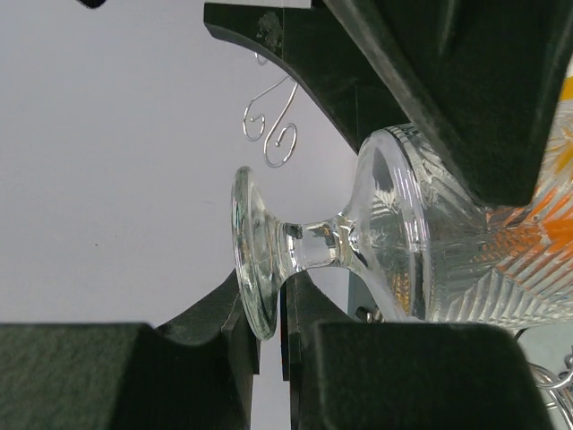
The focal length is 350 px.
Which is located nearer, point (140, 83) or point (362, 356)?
point (362, 356)

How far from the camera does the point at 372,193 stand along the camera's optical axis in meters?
0.096

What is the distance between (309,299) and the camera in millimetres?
94

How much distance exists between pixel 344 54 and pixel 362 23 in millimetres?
100

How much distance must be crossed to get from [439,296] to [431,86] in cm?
4.8

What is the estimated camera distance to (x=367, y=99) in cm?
16.4

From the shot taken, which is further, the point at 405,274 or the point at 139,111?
the point at 139,111

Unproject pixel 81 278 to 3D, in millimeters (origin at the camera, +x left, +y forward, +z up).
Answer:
(322, 537, -91)

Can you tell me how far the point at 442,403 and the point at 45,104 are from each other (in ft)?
2.200

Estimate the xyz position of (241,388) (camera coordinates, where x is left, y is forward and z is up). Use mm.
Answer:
(12, 86, -42)

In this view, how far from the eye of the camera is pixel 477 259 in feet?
0.271

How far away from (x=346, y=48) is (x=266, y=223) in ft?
0.342

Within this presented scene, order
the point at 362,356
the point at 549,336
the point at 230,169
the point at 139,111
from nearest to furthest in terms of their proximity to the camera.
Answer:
the point at 362,356, the point at 549,336, the point at 139,111, the point at 230,169

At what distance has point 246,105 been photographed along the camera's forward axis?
0.687 meters

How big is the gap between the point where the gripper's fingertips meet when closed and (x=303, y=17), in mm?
113

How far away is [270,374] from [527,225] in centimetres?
65.4

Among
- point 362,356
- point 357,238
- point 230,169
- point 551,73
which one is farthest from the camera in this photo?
point 230,169

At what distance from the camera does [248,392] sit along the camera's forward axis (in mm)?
103

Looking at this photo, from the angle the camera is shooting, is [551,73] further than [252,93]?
No

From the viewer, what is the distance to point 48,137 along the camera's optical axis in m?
0.537

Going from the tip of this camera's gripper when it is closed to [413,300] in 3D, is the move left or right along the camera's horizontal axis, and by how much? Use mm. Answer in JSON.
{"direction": "right", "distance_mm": 38}

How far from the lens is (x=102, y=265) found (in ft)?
1.811

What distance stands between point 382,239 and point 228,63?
0.679 metres

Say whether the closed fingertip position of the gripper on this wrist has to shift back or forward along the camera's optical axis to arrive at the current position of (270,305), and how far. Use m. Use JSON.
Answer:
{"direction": "back", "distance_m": 0.055}

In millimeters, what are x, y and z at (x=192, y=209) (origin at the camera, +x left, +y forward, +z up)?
(172, 624, 18)

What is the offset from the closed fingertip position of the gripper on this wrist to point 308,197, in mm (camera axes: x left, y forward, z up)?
(-46, 583, 64)

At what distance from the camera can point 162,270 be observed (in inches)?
23.31
